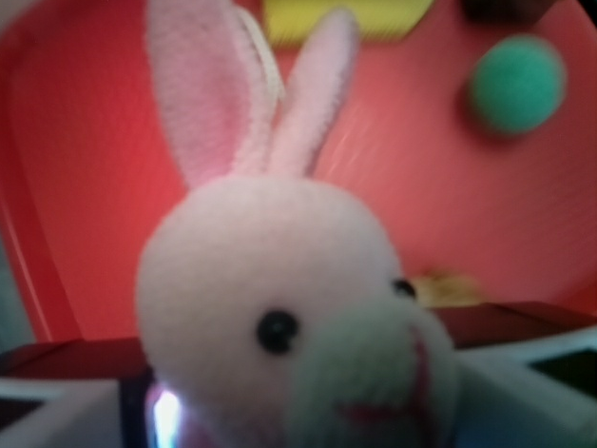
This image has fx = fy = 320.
* **camera-to-teal ball distance:** 128 millimeters
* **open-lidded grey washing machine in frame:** No
